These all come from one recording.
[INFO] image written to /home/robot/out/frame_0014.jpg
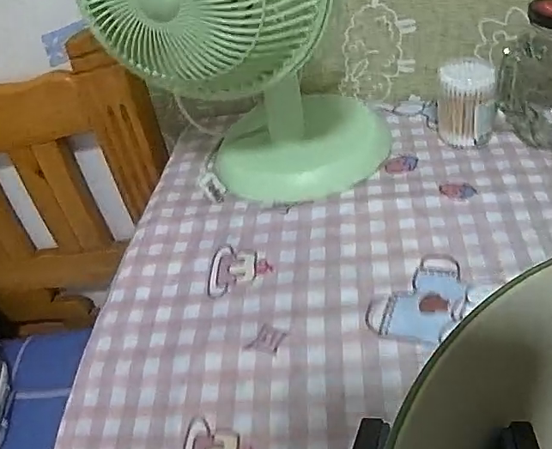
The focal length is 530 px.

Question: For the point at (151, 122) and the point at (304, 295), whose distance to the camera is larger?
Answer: The point at (151, 122).

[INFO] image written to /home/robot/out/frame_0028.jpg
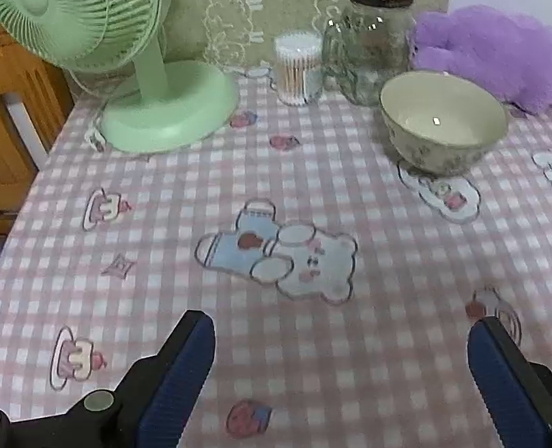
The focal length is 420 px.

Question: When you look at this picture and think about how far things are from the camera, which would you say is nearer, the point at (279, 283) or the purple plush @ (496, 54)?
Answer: The point at (279, 283).

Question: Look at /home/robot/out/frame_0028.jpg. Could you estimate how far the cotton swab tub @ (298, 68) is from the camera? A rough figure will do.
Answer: 441 mm.

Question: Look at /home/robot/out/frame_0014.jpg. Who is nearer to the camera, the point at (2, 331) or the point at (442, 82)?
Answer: The point at (442, 82).

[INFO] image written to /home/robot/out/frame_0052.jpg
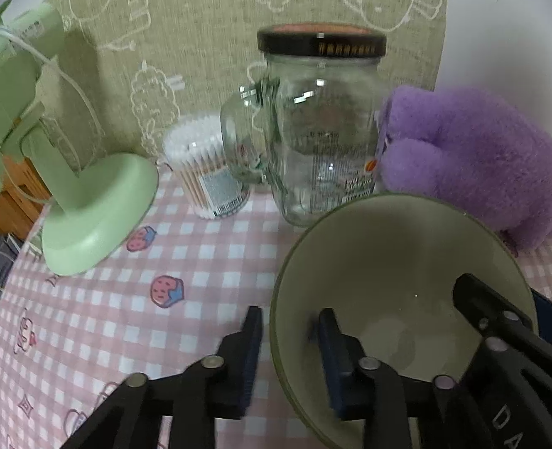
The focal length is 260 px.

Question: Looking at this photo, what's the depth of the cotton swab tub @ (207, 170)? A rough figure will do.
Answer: 174 mm.

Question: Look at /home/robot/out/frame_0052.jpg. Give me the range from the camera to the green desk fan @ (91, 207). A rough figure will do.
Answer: 215 mm.

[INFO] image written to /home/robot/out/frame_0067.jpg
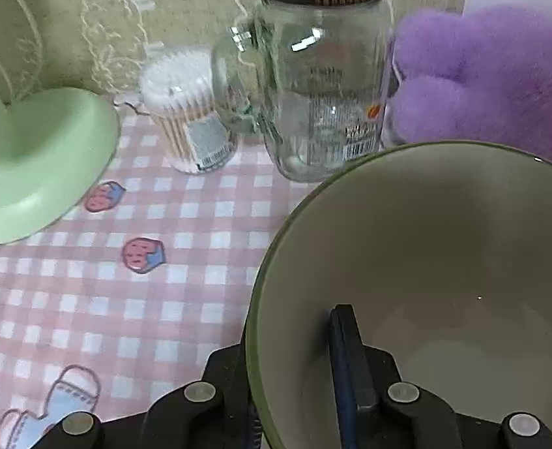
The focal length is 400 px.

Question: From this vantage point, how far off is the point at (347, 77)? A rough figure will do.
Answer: 205 mm.

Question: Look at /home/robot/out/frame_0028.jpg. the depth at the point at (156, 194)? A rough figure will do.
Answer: 403 mm.

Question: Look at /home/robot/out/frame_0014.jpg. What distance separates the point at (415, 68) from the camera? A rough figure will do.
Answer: 549 mm.

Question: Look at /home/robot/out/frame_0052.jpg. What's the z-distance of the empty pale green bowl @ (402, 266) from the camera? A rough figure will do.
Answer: 130 mm.

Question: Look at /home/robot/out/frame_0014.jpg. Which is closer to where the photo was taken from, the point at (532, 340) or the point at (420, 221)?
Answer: The point at (532, 340).

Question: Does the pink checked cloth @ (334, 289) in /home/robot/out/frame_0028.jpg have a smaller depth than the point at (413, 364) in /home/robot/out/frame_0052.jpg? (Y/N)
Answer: N.

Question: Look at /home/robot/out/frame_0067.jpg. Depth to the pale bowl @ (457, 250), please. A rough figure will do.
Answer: 136 mm.

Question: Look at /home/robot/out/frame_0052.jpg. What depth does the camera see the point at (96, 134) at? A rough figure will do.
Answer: 271 mm.

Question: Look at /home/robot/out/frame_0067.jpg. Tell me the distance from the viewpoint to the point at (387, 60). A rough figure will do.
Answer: 207 mm.

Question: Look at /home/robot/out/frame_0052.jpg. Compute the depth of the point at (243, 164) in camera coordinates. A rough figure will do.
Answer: 179 mm.

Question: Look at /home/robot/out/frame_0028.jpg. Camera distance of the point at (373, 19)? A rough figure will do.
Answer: 389 mm.

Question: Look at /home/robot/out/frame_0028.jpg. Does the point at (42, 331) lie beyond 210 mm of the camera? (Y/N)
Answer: Y.

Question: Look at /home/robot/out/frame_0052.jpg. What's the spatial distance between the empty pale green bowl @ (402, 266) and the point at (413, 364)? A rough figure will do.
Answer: 58 mm.

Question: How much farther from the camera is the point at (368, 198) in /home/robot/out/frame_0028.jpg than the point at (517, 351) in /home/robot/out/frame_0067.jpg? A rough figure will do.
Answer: 252 mm.

